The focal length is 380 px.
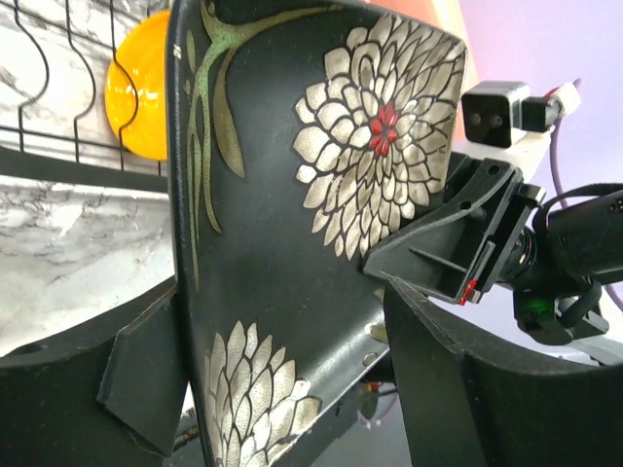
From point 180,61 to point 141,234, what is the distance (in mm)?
294

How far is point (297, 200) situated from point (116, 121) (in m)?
0.242

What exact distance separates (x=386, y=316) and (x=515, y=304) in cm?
26.8

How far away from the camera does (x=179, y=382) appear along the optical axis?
0.341 feet

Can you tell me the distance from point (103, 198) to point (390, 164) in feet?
0.819

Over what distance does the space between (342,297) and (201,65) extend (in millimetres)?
143

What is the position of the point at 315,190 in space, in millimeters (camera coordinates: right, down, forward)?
(1, -22, 174)

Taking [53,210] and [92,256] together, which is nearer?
[53,210]

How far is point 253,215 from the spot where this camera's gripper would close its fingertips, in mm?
33

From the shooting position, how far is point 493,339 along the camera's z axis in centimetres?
8.5

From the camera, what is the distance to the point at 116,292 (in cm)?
32.5

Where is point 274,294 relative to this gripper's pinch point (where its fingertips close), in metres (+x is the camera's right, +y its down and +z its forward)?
(-0.012, 0.006, 0.022)

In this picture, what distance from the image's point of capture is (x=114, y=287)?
324mm

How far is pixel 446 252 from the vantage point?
0.254 meters

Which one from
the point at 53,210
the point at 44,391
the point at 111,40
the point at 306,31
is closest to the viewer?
the point at 44,391

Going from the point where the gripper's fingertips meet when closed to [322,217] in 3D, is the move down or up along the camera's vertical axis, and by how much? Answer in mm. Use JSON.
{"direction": "up", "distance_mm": 29}

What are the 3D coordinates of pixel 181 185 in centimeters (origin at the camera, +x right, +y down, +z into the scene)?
(-3.4, -1.4, 9.7)

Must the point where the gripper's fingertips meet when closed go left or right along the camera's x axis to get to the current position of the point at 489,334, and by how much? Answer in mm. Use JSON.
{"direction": "right", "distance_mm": 47}

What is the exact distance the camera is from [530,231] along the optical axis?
29.7 centimetres

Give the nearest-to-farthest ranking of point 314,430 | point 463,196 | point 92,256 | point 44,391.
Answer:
point 44,391 < point 463,196 < point 92,256 < point 314,430

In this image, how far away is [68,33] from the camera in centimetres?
31.6

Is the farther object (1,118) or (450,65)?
(1,118)

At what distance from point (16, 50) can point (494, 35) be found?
829 millimetres

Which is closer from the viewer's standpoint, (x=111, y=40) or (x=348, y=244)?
(x=348, y=244)

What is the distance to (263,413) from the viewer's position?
17.4 centimetres

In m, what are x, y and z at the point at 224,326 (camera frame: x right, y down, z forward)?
(-0.034, 0.034, 0.145)

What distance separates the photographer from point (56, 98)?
0.996 feet
